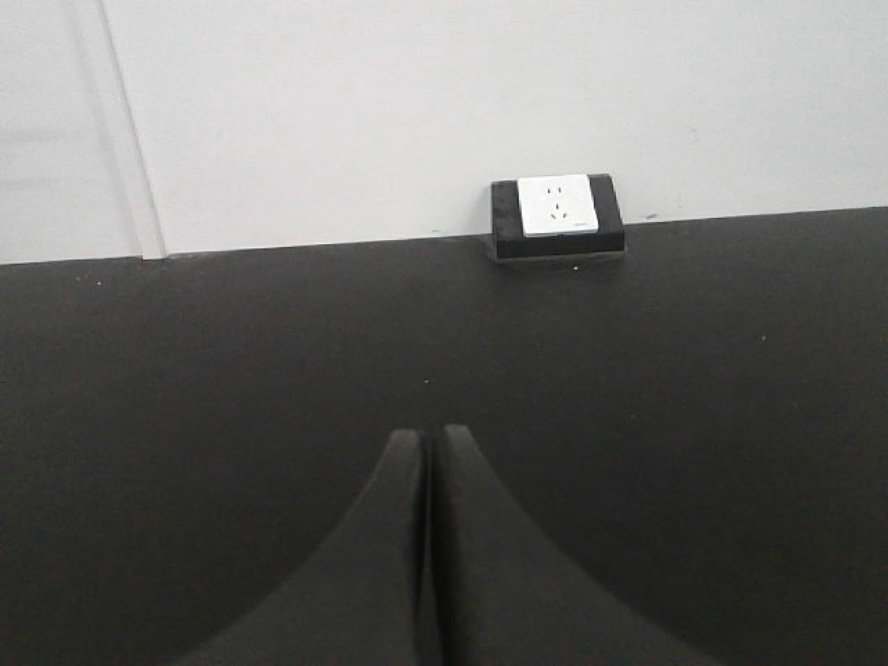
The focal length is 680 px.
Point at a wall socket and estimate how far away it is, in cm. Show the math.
Position in the image: (557, 201)
Edges: (520, 208), (592, 202)
Size in pixels = sqrt((592 - 520)^2 + (208 - 202)^2) = 72 px
Actual size: about 8.4 cm
Distance = focal length * actual size / size in pixels = 680 * 8.4 / 72 = 79.3 cm
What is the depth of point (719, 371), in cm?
54.3
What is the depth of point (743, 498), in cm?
41.4
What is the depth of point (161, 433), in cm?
51.6
